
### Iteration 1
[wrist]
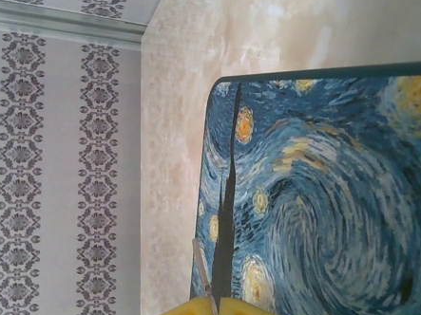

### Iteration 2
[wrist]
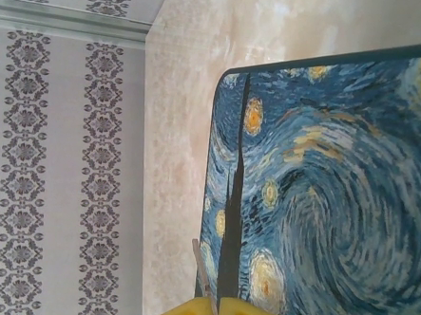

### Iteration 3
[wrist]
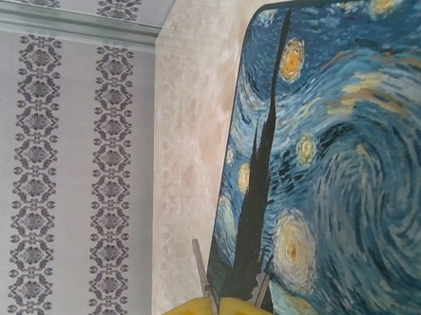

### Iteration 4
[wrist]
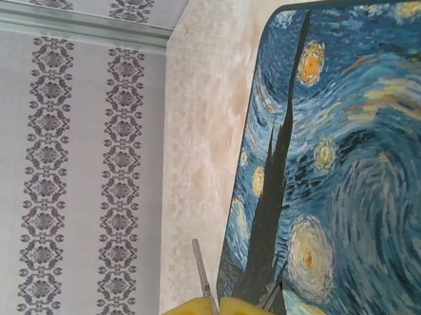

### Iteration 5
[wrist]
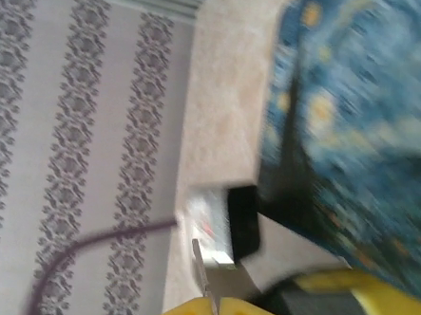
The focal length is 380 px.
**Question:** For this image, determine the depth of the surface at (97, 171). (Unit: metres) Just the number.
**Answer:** 0.741

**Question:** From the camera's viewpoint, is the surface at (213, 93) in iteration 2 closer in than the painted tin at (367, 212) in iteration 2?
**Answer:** No.

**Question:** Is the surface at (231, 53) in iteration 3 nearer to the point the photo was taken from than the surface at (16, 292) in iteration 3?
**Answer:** Yes.

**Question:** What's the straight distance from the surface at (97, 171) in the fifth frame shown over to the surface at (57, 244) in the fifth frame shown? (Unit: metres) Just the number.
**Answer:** 0.156

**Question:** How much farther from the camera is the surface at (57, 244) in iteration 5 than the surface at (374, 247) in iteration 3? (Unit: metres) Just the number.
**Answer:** 0.625

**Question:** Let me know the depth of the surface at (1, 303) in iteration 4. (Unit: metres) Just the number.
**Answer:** 0.627

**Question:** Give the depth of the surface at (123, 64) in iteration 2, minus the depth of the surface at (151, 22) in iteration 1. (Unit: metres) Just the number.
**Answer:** 0.124

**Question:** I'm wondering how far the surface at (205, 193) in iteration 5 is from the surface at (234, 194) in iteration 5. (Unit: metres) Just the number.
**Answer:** 0.017

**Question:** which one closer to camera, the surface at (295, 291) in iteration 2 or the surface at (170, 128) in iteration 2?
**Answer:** surface at (295, 291) in iteration 2

